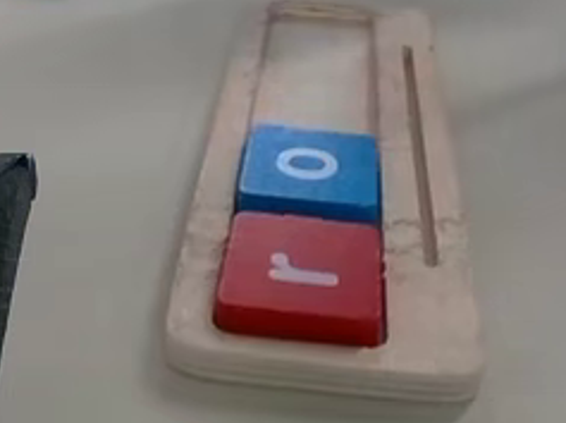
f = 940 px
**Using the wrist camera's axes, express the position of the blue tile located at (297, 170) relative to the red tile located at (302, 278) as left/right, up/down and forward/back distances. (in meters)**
0.000 m to the left, 0.019 m up, 0.029 m forward

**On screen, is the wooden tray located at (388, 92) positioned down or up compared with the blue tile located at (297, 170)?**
Up

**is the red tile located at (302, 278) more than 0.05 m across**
No

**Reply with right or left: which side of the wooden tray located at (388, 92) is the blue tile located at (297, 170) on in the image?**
Left

